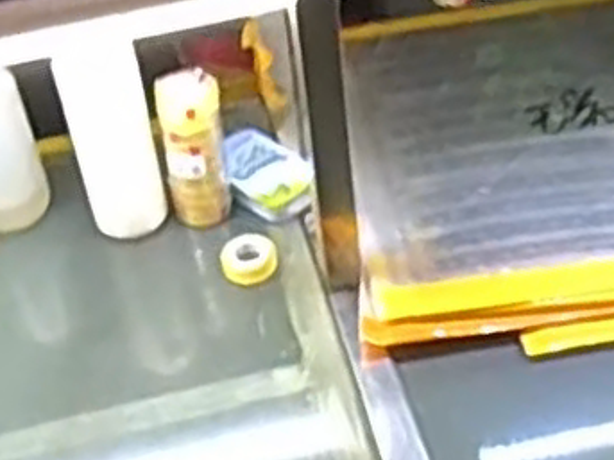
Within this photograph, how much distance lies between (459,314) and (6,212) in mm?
419

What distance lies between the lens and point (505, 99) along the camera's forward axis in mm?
1102

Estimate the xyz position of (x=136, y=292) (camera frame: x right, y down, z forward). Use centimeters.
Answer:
(-15.8, 5.8, 107.4)

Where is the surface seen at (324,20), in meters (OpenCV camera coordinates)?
(0.012, -0.144, 0.799)

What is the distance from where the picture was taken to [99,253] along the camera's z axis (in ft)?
3.422

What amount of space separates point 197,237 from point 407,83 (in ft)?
0.861

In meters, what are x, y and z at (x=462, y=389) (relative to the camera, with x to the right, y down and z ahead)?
(0.160, 0.164, 1.211)

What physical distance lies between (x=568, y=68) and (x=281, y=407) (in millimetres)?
462

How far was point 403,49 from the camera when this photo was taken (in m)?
1.179

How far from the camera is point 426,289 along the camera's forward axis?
3.044ft

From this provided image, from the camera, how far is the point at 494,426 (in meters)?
1.176

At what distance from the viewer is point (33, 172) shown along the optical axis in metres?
1.045

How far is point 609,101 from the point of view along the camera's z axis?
108.7cm

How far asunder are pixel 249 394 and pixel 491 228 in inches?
9.84

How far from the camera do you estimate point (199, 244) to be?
1.049 m

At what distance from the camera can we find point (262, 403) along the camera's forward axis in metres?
0.883

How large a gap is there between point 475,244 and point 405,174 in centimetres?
10.9

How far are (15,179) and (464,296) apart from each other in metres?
0.413
